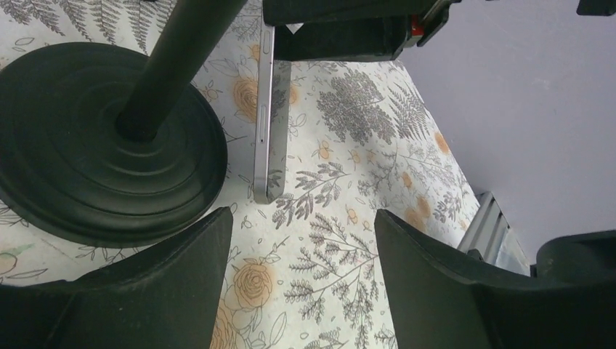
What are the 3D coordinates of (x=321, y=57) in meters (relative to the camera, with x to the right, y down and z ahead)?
(0.009, -0.088, 0.228)

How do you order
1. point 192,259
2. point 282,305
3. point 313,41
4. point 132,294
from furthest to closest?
point 313,41
point 282,305
point 192,259
point 132,294

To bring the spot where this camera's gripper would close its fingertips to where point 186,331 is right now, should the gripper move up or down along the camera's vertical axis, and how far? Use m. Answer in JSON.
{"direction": "down", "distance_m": 0.028}

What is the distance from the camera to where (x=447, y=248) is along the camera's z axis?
0.321 ft

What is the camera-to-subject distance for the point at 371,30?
225mm

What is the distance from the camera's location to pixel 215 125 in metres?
0.20

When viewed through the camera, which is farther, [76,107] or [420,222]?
[420,222]

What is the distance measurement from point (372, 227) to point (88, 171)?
8.95 inches

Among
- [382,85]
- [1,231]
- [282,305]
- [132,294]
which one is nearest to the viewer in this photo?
[132,294]

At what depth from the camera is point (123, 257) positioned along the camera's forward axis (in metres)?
0.15

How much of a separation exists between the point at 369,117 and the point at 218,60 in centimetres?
19.6

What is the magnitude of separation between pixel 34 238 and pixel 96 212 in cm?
2.5

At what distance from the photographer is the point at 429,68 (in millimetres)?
584

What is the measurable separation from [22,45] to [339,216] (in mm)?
226

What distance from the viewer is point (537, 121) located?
51.6 centimetres

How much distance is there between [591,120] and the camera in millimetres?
477

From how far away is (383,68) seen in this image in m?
0.47

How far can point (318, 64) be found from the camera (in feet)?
1.12

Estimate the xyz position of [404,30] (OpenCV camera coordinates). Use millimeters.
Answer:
(59, -91, 192)

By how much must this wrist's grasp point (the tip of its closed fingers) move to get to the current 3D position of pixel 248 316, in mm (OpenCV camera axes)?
(-33, 62, 31)

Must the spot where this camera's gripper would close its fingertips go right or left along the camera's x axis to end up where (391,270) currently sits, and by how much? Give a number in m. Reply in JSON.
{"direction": "right", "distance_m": 0.034}

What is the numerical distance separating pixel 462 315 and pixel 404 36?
0.18m

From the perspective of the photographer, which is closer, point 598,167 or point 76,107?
point 76,107

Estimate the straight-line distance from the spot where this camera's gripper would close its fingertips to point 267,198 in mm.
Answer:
34

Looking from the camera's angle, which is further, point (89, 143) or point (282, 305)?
point (282, 305)

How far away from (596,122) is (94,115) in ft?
2.09

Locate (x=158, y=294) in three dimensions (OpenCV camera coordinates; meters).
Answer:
(-0.037, 0.029, 0.076)
